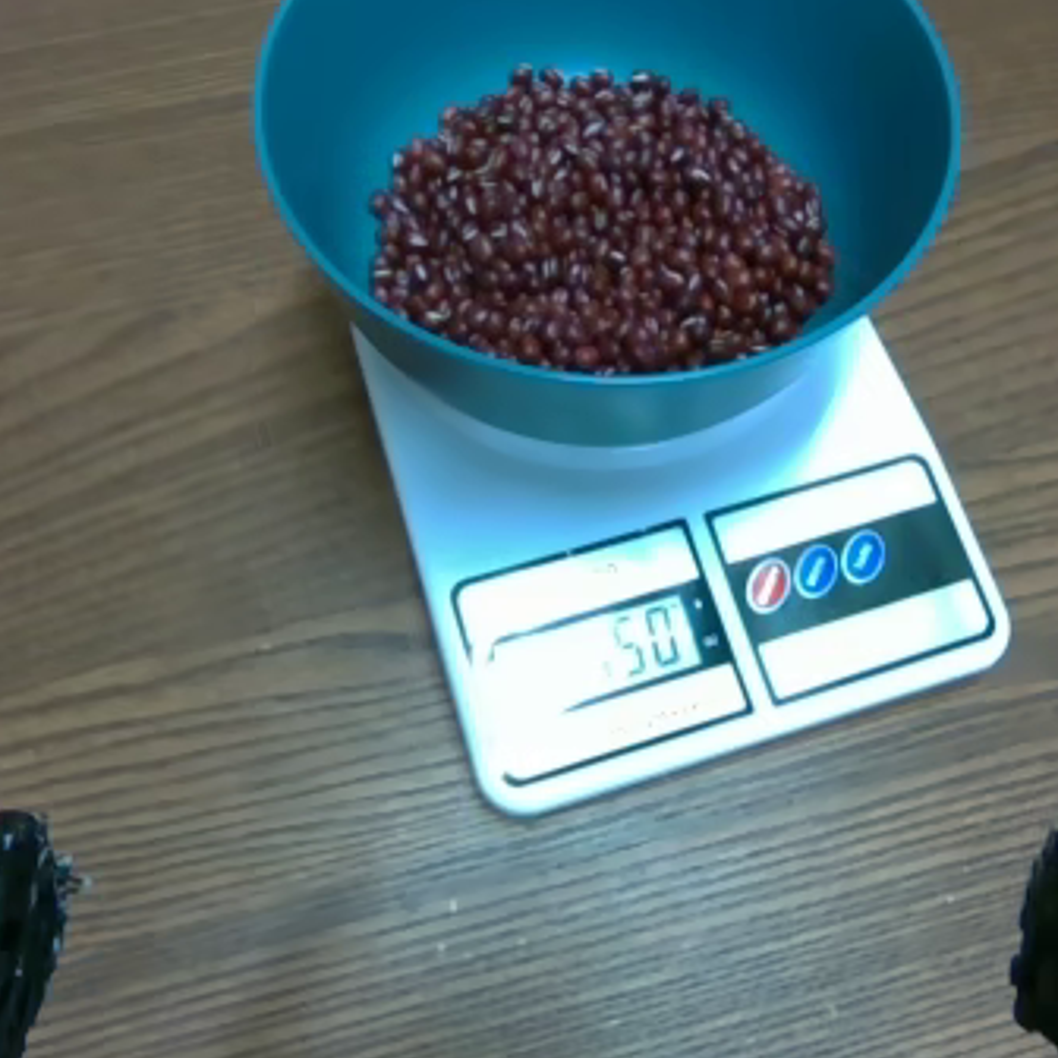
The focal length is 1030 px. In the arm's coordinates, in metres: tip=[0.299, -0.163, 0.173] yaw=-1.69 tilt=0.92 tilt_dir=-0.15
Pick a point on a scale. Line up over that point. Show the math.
Scale: pixel (716, 587)
Where the gripper would land: (523, 964)
Gap right in the image ~ 0.050 m
Gap up in the image ~ 0.094 m
Image right, in the arm's axes = (cos(yaw), sin(yaw)) = (cos(-1.69), sin(-1.69)) = (-0.119, -0.993)
Image up, in the arm's axes = (-sin(yaw), cos(yaw)) = (0.993, -0.119)
Move = gap right * image right + gap up * image up = 0.050 * (-0.119, -0.993) + 0.094 * (0.993, -0.119) = (0.087, -0.061) m
Target = tip + move = (0.299, -0.163) + (0.087, -0.061) = (0.386, -0.224) m
Distance to move = sqrt(0.087**2 + (-0.061)**2) = 0.106 m
Already lined up (within 0.02 m)? 0.106 >= 0.02, so no
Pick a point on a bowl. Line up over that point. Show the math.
Bowl: pixel (769, 23)
Where the gripper would land: (523, 964)
Gap right in the image ~ 0.064 m
Gap up in the image ~ 0.244 m
Image right, in the arm's axes = (cos(yaw), sin(yaw)) = (cos(-1.69), sin(-1.69)) = (-0.119, -0.993)
Image up, in the arm's axes = (-sin(yaw), cos(yaw)) = (0.993, -0.119)
Move = gap right * image right + gap up * image up = 0.064 * (-0.119, -0.993) + 0.244 * (0.993, -0.119) = (0.235, -0.093) m
Target = tip + move = (0.299, -0.163) + (0.235, -0.093) = (0.534, -0.256) m
Distance to move = sqrt(0.235**2 + (-0.093)**2) = 0.253 m
Already lined up (within 0.02 m)? 0.253 >= 0.02, so no
